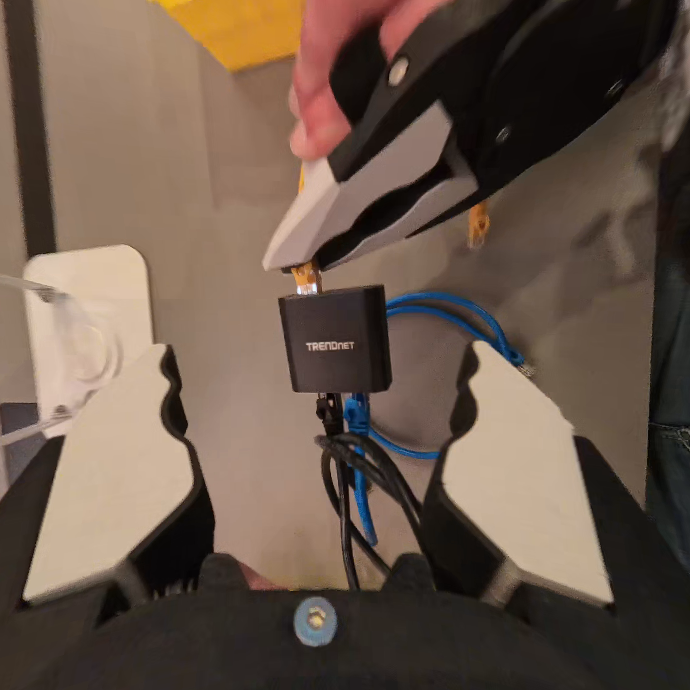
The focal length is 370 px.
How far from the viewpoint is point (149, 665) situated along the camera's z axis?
0.134ft

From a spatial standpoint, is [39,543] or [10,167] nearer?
[39,543]

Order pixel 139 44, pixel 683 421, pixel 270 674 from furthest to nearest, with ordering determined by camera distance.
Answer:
pixel 139 44 > pixel 683 421 > pixel 270 674

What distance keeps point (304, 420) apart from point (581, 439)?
0.29m

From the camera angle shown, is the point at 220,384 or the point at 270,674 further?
the point at 220,384

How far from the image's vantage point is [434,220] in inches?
7.44

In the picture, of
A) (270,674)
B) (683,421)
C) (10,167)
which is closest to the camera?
(270,674)

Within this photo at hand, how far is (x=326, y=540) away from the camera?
0.36m

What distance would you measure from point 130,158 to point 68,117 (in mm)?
93

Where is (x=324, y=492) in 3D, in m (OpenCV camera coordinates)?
(-0.022, 0.149, 0.355)

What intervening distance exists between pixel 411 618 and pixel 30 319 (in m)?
0.53

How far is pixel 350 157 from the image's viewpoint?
134 mm

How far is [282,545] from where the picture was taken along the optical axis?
366 mm

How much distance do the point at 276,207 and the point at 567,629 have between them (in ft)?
1.18

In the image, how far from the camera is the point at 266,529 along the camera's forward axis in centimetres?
36.8

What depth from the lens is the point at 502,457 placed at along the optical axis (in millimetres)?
79

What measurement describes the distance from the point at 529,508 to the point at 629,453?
311mm

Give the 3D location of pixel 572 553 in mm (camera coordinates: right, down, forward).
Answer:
(37, 35, 61)

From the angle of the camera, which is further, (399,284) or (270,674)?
(399,284)

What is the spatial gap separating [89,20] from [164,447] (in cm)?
52.2

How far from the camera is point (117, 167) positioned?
1.259 feet

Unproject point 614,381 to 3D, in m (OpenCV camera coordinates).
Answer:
(0.212, 0.032, 0.306)

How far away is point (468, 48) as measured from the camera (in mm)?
112
